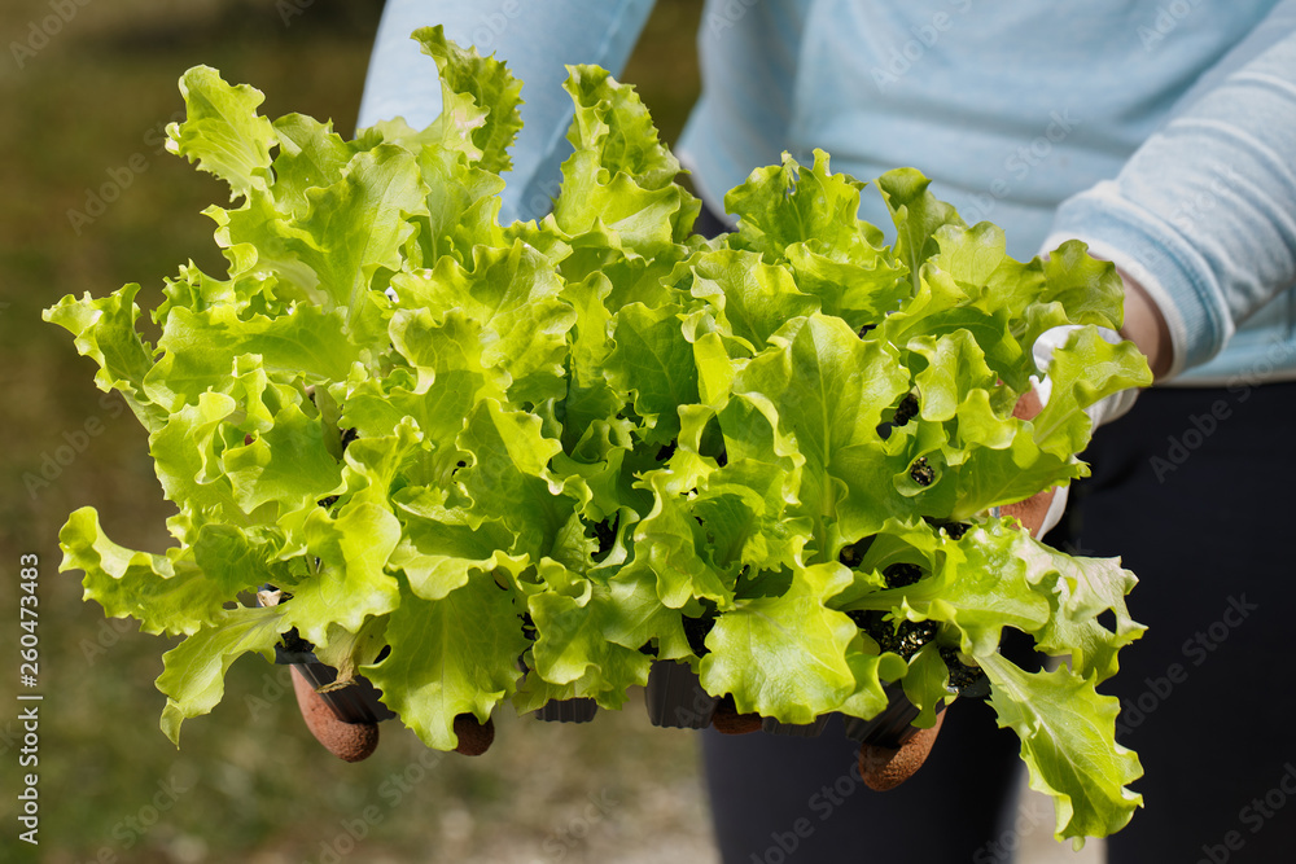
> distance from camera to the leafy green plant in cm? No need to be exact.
76 cm
